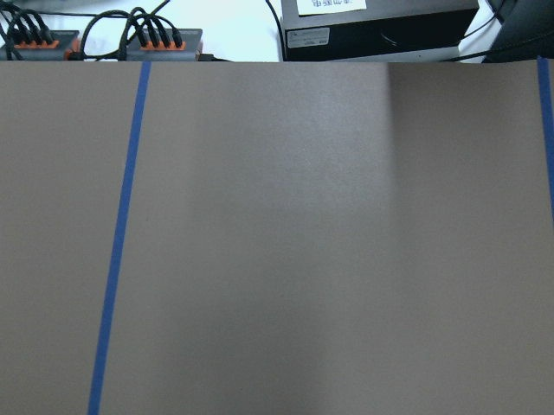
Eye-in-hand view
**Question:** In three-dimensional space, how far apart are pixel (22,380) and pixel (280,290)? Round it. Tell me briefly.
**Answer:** ~9 inches

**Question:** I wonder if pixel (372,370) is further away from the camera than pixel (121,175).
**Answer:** No.

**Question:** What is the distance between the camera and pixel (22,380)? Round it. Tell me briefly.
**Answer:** 14 inches or so.

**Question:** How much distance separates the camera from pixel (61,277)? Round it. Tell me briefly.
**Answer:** Looks like 15 inches.

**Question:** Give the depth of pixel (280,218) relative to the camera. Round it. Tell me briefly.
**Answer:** Somewhere near 15 inches.

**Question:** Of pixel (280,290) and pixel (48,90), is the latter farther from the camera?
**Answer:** Yes.

